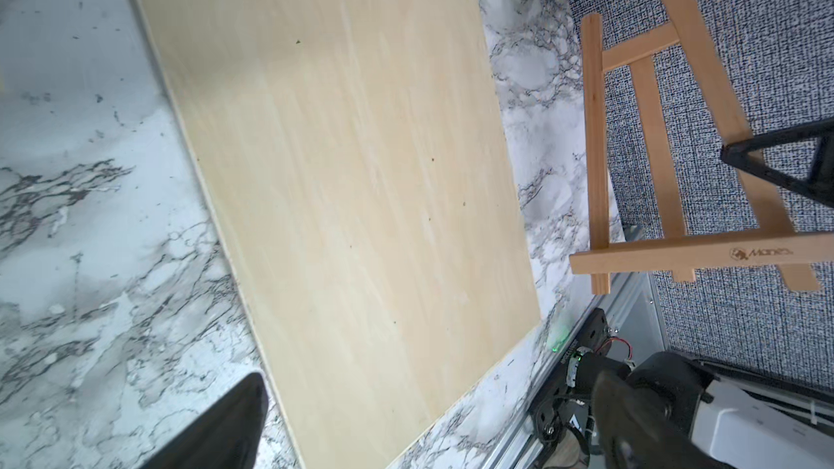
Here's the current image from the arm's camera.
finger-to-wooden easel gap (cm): 29.7
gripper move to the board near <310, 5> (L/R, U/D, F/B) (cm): left: 8.6, then up: 9.9, then forward: 22.3
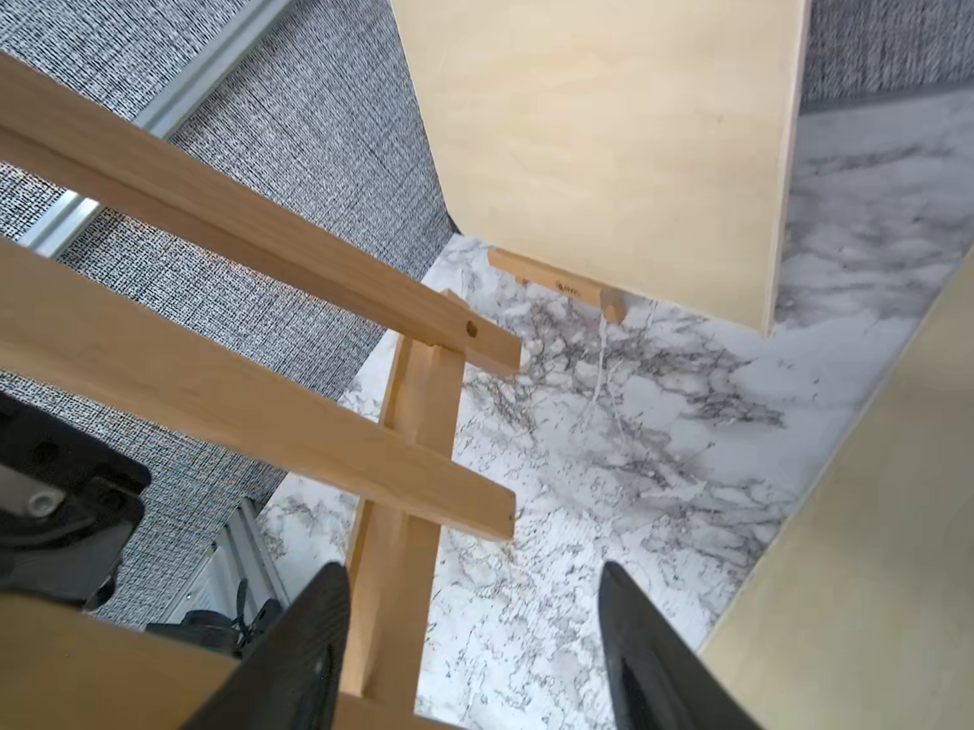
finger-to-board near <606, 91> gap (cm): 33.7
